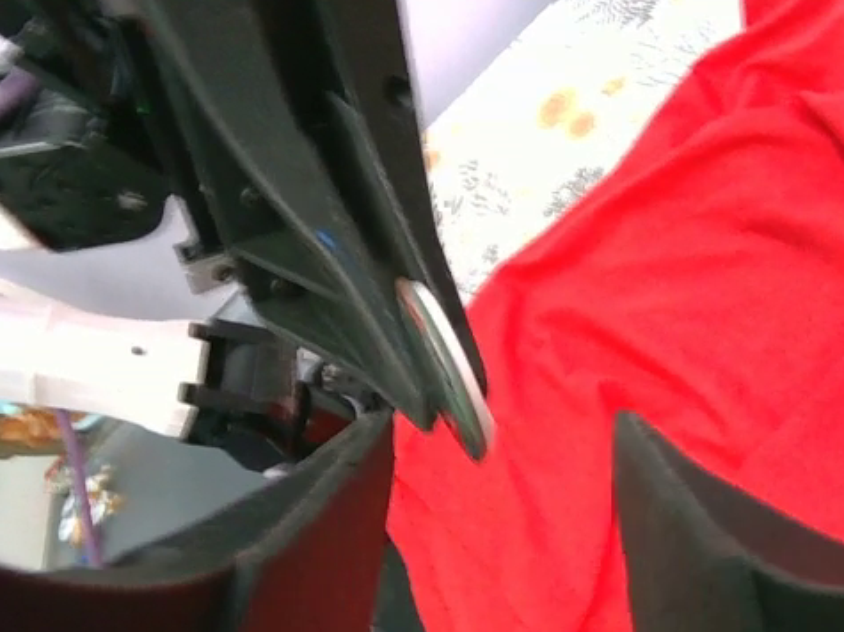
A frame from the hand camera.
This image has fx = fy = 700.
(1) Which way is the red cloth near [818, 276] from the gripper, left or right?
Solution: Right
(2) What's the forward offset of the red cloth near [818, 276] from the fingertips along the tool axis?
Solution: 0.179 metres
